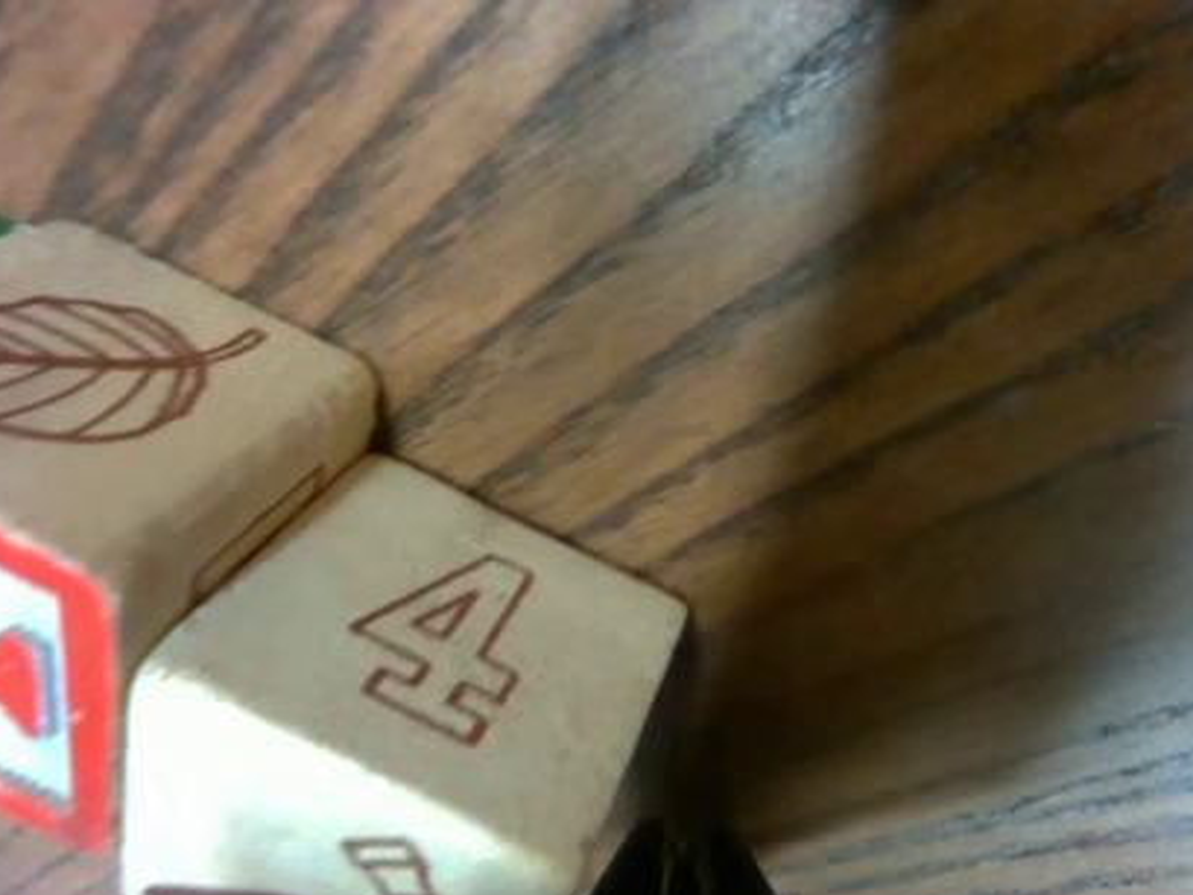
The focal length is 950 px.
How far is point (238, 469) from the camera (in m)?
0.06
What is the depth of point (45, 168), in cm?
7.5
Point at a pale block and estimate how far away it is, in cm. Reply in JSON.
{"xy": [390, 700], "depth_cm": 6.0}
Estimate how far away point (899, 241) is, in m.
0.06
